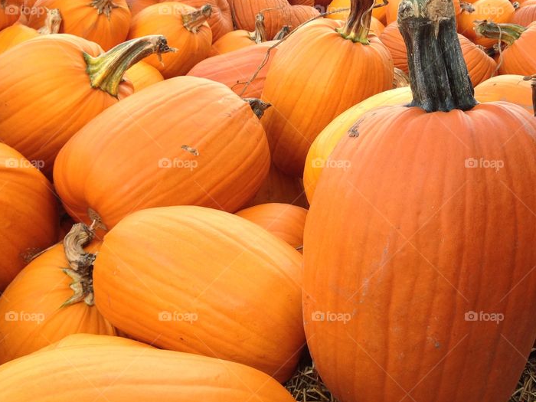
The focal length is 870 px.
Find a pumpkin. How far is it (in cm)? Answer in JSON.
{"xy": [429, 259], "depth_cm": 84.2}
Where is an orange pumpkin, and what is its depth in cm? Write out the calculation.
Location: (165, 159)
Edge pixels: (53, 179), (262, 130)
Size in the image = √((262 - 53)² + (179 - 130)²) = 215 px
Real size ≈ 28.7 cm
Depth = focal length × real size / size in the image = 870 × 28.7 / 215 = 116.1 cm
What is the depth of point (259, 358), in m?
0.977
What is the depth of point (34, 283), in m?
1.080
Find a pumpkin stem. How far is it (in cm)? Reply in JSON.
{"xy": [433, 49], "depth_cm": 87.2}
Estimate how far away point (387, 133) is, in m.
0.879
